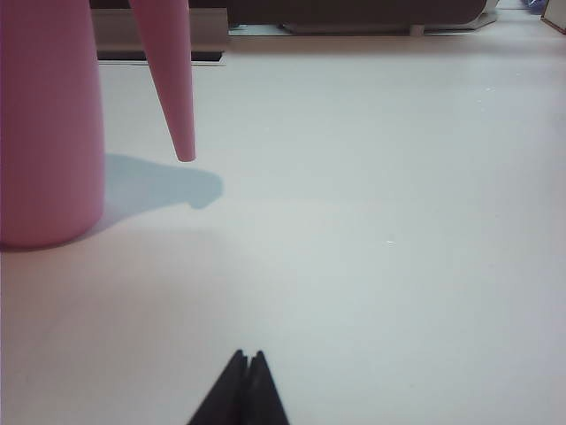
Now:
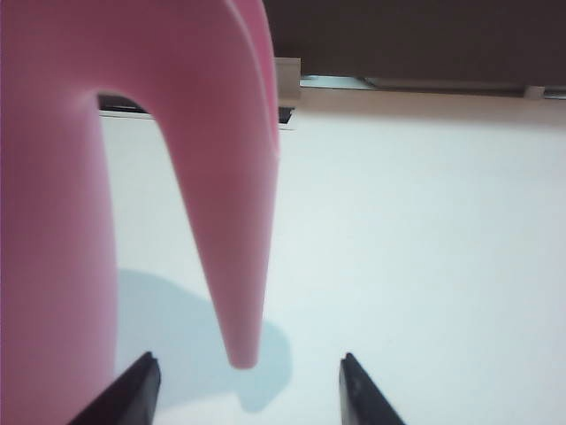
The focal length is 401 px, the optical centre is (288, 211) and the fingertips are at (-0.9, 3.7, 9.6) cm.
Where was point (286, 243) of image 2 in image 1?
[218, 134]
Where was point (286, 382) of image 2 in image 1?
[220, 195]
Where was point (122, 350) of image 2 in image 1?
[108, 191]
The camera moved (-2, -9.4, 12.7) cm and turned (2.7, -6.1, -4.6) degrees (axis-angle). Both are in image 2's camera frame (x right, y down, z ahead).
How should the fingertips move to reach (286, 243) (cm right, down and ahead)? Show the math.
Same point in image 1: (218, 134)
Lens distortion: small
With the camera's turn undone = (218, 134) rotated by (-2.7, 6.1, 4.6) degrees = (267, 151)
Disparity in y = 151 − 243 = -92 px
Pixels from centre = 151 − 211 = -60 px
Depth = (focal length × move down − pixels from centre × move ahead) / disparity = (401 × (-9.4) − (-60) × 12.7) / (-92) = (-3769.4 − (-762)) / (-92) = -3007.4 / (-92) = 32.7 cm
Right of the camera = (x − centre x) × depth / focal length = (286 − 288) × 32.7 / 401 = -0.2 cm
Down from the camera = (y − centre y) × depth / focal length = (243 − 211) × 32.7 / 401 = 2.6 cm
From the fingertips = (right, down, depth) − fingertips = (-0.2, 2.6, 32.7) − (-0.9, 3.7, 9.6) = (0.7, -1.1, 23.1) cm
Between the fingers? no
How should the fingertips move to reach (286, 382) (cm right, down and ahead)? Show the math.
Same point in image 1: (220, 195)
Lens distortion: small
With the camera's turn undone = (220, 195) rotated by (-2.7, 6.1, 4.6) degrees = (264, 210)
Disparity in y = 210 − 382 = -172 px
Pixels from centre = 210 − 211 = -1 px
Depth = (focal length × move down − pixels from centre × move ahead) / disparity = (401 × (-9.4) − (-1) × 12.7) / (-172) = (-3769.4 − (-12.7)) / (-172) = -3756.7 / (-172) = 21.8 cm
Right of the camera = (x − centre x) × depth / focal length = (286 − 288) × 21.8 / 401 = -0.1 cm
Down from the camera = (y − centre y) × depth / focal length = (382 − 211) × 21.8 / 401 = 9.3 cm
From the fingertips = (right, down, depth) − fingertips = (-0.1, 9.3, 21.8) − (-0.9, 3.7, 9.6) = (0.8, 5.6, 12.2) cm
Between the fingers? no
